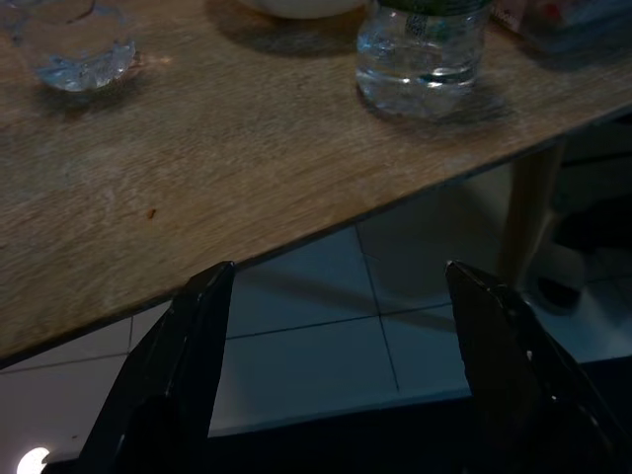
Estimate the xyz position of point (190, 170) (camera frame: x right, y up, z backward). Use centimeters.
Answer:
(-5.8, 3.1, -18.2)

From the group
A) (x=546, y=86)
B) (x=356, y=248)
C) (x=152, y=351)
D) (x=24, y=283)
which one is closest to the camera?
(x=152, y=351)

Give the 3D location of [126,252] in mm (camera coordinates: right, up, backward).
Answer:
(-77, -6, -161)

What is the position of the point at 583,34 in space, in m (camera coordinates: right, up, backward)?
(0.136, 0.105, -0.203)

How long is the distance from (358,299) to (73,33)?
0.706 metres

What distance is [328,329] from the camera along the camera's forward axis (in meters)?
0.792

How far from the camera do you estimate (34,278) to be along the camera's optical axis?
15.5 centimetres

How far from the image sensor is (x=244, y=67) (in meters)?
0.219

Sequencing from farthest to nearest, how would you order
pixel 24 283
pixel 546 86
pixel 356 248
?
pixel 356 248 → pixel 546 86 → pixel 24 283

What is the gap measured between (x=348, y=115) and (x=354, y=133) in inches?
0.52

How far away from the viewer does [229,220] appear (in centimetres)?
16.7

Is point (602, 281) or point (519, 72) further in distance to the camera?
point (602, 281)

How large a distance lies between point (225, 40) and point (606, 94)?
0.679ft

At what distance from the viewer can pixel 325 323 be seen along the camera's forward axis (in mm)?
798

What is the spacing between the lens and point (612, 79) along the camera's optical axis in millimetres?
206

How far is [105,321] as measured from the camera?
14.8 centimetres

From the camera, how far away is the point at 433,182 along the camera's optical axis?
0.575ft

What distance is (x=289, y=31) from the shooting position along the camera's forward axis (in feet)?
0.769

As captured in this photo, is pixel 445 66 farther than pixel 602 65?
No

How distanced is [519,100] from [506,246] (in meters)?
0.361

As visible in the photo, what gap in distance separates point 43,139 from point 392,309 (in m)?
0.711

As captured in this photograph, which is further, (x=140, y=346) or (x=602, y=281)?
(x=602, y=281)

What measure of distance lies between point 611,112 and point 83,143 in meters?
0.257
